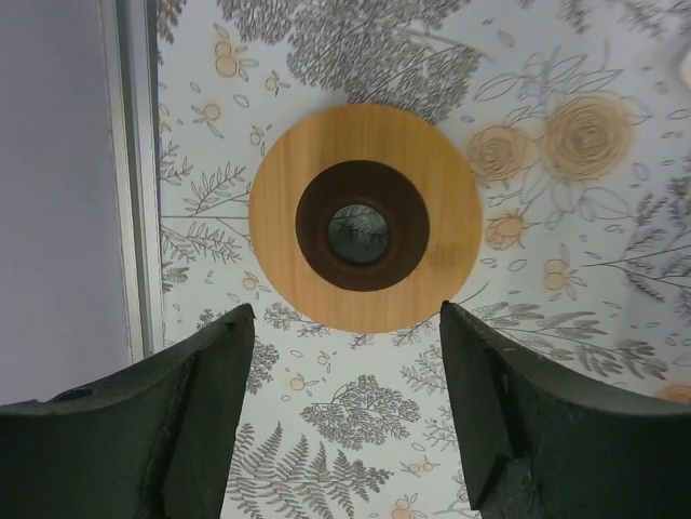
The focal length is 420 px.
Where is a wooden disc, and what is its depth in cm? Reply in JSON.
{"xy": [380, 134], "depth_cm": 19.9}
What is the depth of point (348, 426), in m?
0.27
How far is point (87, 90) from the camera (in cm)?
24.3
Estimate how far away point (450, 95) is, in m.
0.20
